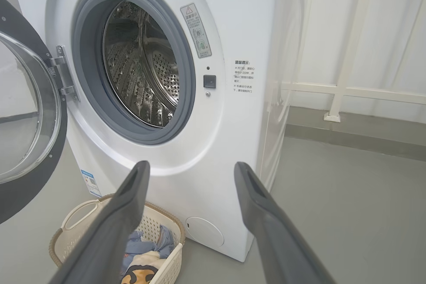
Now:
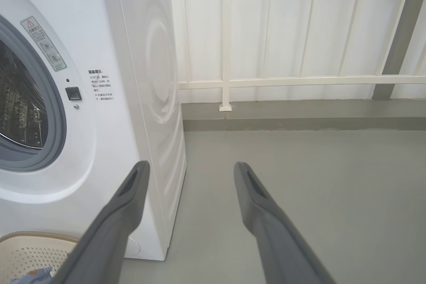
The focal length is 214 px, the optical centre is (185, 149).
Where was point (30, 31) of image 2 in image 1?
[187, 17]
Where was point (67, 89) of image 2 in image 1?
[205, 76]
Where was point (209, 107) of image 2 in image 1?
[312, 114]
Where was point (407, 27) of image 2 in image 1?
out of view
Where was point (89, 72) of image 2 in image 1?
[235, 62]
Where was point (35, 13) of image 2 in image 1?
[197, 0]
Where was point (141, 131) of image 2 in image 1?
[264, 129]
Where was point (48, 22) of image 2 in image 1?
[210, 9]
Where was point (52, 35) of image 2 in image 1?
[207, 23]
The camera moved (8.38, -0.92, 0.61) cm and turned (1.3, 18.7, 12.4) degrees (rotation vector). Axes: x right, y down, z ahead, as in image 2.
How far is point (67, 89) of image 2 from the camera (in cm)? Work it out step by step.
In image 1: (205, 76)
Lens distortion: small
Corrected for the turn = (205, 76) rotated by (-1.3, -18.7, -12.4) degrees = (118, 84)
Shift in x = 118 - 67 = 51 px
Pixels from centre = 118 - 185 = -67 px
Depth = (focal length * move right - pixels from centre * move ahead) / shift = (214 * 8.38 - (-67) * 0.61) / 51 = (1793.32 - (-40.87)) / 51 = 1834.19 / 51 = 36.0 cm
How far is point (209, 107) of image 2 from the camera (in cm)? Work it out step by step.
In image 1: (312, 114)
Lens distortion: small
Corrected for the turn = (312, 114) rotated by (-1.3, -18.7, -12.4) degrees = (222, 106)
Shift in x = 222 - 209 = 13 px
Pixels from centre = 222 - 185 = 37 px
Depth = (focal length * move right - pixels from centre * move ahead) / shift = (214 * 8.38 - 37 * 0.61) / 13 = (1793.32 - 22.57) / 13 = 1770.75 / 13 = 136.2 cm
